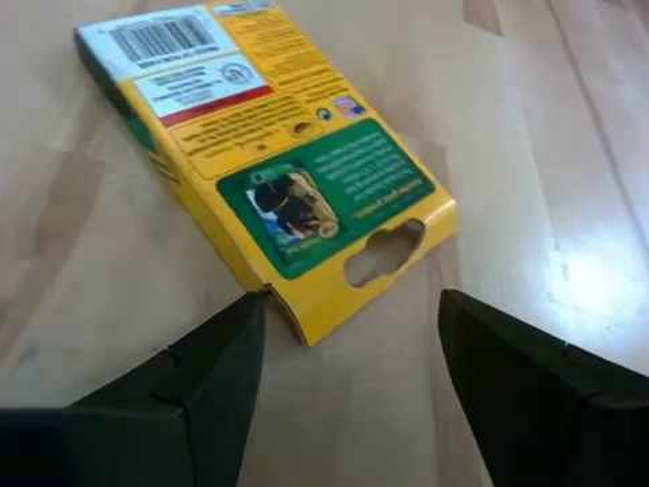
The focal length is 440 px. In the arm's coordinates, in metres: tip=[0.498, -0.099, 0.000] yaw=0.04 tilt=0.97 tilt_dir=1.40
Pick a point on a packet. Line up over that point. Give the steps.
Packet: at (261, 154)
Going straight down, the gripper lands at: (349, 328)
Error right in the picture ≈ -0.028 m
Error up in the picture ≈ 0.042 m
Picture right, in the arm's axes = (cos(yaw), sin(yaw)) = (cos(0.04), sin(0.04)) = (0.999, 0.040)
Picture up, in the arm's axes = (-sin(yaw), cos(yaw)) = (-0.040, 0.999)
Move = error right × picture right + error up × picture up = -0.028 × (0.999, 0.040) + 0.042 × (-0.040, 0.999) = (-0.030, 0.041) m
Goal = tip + move = (0.498, -0.099) + (-0.030, 0.041) = (0.468, -0.058) m
Length of the move = √((-0.030)² + 0.041²) = 0.051 m
Already lined up (within 0.02 m)? 0.051 ≥ 0.02, so no
